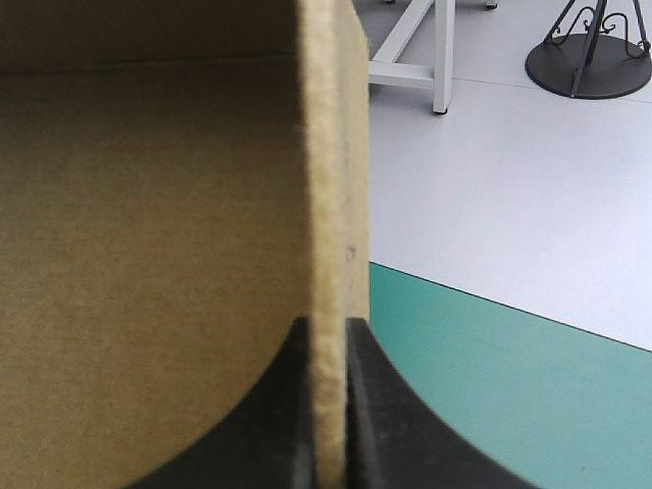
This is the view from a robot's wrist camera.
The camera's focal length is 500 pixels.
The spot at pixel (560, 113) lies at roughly 2.2 metres from the camera.
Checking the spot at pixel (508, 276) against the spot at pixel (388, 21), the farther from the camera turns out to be the spot at pixel (388, 21).
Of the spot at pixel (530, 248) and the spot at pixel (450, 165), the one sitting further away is the spot at pixel (450, 165).
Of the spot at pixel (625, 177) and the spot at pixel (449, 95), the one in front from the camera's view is the spot at pixel (625, 177).
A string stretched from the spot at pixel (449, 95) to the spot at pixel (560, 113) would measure 0.5 metres.
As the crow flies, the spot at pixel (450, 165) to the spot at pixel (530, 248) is 0.5 metres.
